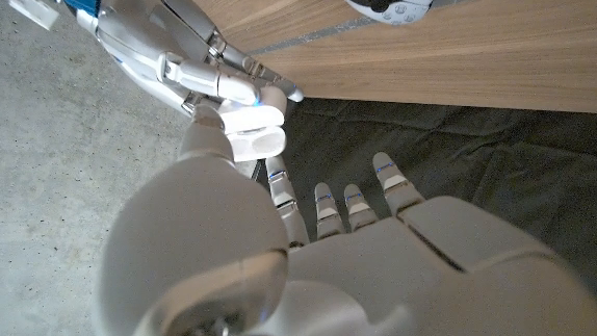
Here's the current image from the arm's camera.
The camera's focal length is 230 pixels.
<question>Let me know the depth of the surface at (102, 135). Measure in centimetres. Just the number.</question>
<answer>67.8</answer>
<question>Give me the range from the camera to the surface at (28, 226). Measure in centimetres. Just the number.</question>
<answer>61.7</answer>
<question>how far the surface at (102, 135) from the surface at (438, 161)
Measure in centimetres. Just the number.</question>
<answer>87.9</answer>
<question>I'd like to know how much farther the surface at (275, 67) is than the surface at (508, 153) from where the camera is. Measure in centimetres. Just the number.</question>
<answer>26.2</answer>
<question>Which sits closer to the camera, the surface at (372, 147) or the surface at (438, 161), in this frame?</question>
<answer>surface at (438, 161)</answer>
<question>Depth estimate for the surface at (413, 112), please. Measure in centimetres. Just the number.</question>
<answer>53.6</answer>
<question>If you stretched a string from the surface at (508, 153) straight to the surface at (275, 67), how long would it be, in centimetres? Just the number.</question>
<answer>55.8</answer>
